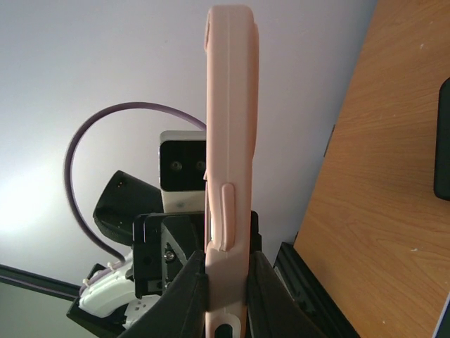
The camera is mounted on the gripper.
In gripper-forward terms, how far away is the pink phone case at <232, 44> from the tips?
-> 0.2 inches.
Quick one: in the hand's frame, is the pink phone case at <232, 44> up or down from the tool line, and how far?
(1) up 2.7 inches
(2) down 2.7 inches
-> (1)
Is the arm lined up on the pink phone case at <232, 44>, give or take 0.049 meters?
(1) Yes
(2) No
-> (2)
